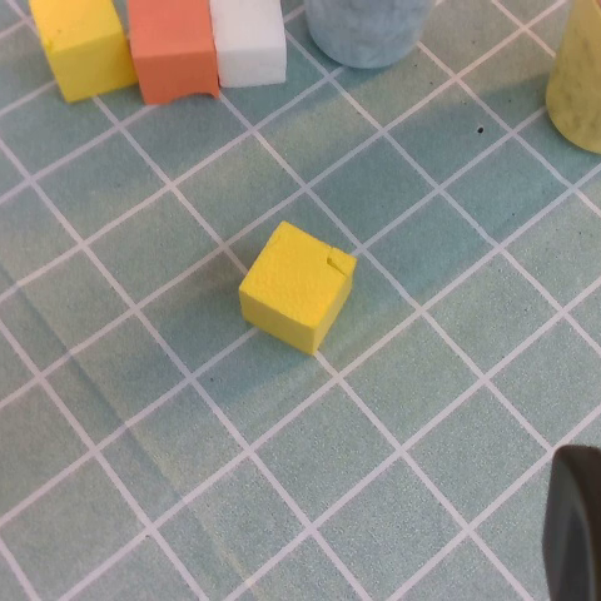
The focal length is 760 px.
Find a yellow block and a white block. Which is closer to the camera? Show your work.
Yellow block: pixel (296, 288), depth ≈ 30.9 cm
White block: pixel (248, 25), depth ≈ 36.7 cm
Comparison: 30.9 < 36.7
Answer: yellow block
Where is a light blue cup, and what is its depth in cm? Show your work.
Location: (364, 34)
Edges: (311, 33), (421, 33)
Span in pixels = 421 - 311 = 110 px
Actual span ≈ 5.5 cm
Depth = focal length * actual span / span in pixels = 760 * 5.5 / 110 = 38.0 cm
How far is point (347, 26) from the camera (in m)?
0.358
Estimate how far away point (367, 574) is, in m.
0.304
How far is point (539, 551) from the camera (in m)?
0.309
